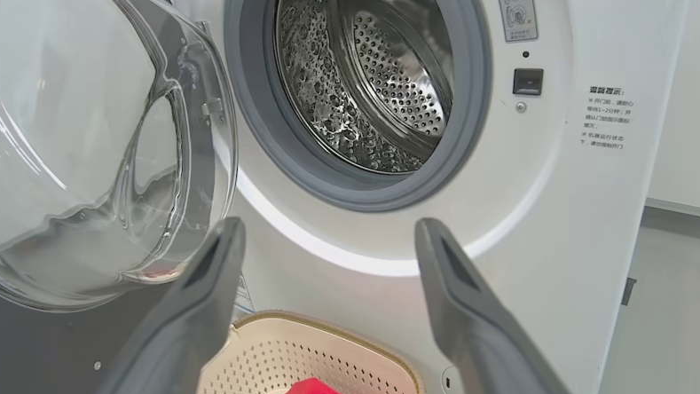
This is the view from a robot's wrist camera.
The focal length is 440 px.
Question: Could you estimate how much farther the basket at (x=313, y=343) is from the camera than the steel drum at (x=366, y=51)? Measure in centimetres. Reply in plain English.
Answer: About 11.9 centimetres.

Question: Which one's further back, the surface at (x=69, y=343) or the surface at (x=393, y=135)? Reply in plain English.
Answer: It would be the surface at (x=393, y=135).

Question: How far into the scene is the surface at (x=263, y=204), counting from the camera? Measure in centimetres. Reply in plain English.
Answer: Its depth is about 53.3 centimetres.

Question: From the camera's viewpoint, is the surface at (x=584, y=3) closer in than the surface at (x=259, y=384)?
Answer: yes

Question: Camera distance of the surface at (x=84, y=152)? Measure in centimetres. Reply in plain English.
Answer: It's about 26.6 centimetres away.

